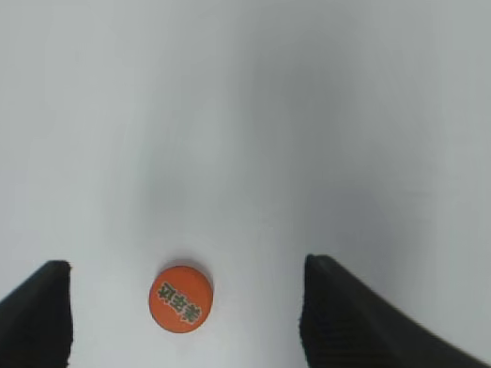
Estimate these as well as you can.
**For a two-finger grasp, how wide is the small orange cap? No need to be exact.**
3 centimeters.

